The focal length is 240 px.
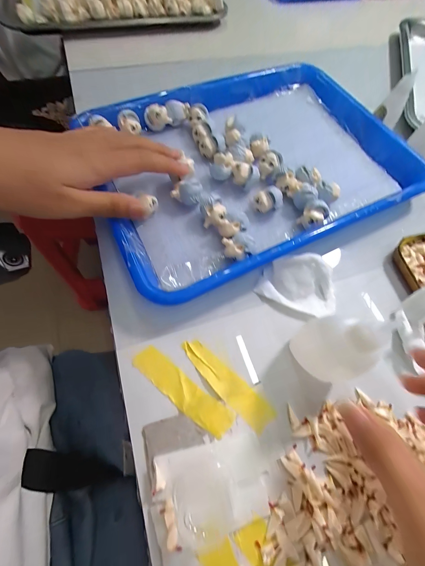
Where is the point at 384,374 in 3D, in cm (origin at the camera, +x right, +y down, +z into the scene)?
(14.1, 7.6, 18.9)

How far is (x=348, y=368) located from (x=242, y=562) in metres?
0.129

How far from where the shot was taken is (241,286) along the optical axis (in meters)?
0.215

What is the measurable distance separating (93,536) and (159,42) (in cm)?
70.1

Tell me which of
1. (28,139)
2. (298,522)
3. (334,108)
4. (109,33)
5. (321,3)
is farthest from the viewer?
(321,3)

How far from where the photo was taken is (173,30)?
40.8cm

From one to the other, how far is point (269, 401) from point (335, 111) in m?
0.363

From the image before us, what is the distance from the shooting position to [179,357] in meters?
0.189

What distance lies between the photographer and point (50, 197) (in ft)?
0.560

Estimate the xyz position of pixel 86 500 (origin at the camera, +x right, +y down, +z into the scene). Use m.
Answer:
(-0.132, 0.229, 0.253)

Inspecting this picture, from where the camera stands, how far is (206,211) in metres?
0.222

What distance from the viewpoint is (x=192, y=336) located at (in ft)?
0.640

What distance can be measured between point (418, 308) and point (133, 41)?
559 mm

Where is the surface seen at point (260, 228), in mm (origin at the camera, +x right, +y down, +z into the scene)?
(47, -53, 233)

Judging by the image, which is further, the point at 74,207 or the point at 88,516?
the point at 88,516

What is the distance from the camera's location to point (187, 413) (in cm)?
17.0

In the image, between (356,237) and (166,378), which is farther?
(356,237)

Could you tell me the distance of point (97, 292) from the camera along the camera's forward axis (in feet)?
2.820

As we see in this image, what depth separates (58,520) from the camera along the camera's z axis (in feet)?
0.761

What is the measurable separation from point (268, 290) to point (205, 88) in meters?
0.263

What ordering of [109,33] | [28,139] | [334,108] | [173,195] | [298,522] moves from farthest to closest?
1. [109,33]
2. [334,108]
3. [173,195]
4. [28,139]
5. [298,522]

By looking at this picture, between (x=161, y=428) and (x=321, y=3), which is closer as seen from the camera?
(x=161, y=428)

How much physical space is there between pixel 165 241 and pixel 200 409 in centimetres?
14.3
